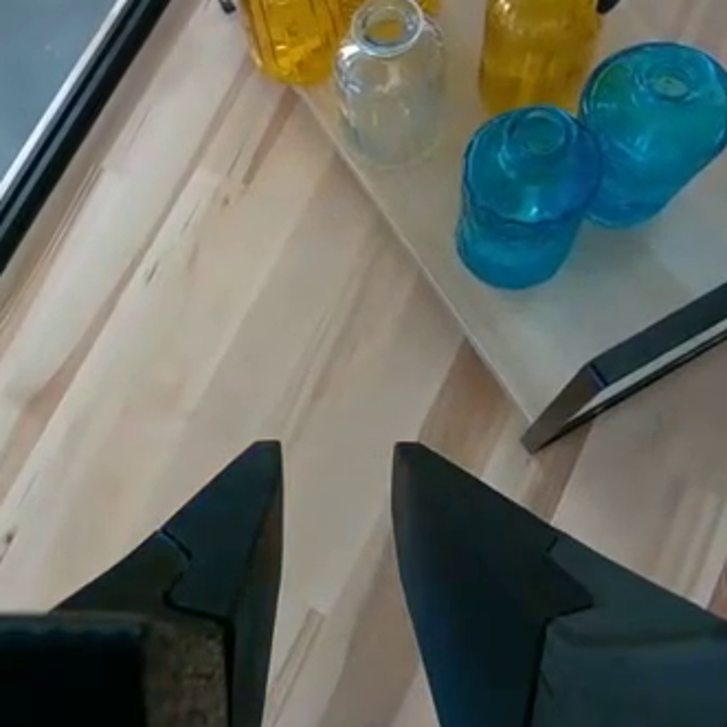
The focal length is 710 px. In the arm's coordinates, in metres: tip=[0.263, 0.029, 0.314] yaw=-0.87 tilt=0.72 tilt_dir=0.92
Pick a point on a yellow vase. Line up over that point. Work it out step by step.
Yellow vase: pixel (543, 16)
Going straight down, the gripper lands at: (409, 572)
Offset right in the picture ≈ 0.089 m
Offset up in the picture ≈ 0.262 m
Picture right, in the arm's axes = (cos(yaw), sin(yaw)) = (cos(-0.87), sin(-0.87)) = (0.645, -0.764)
Picture up, in the arm's axes = (-sin(yaw), cos(yaw)) = (0.764, 0.645)
Move = offset right * picture right + offset up * picture up = 0.089 * (0.645, -0.764) + 0.262 * (0.764, 0.645) = (0.258, 0.101) m
New position = tip + move = (0.263, 0.029) + (0.258, 0.101) = (0.521, 0.130) m
Distance to move = sqrt(0.258^2 + 0.101^2) = 0.277 m
Already lined up (within 0.02 m)? 0.277 >= 0.02, so no
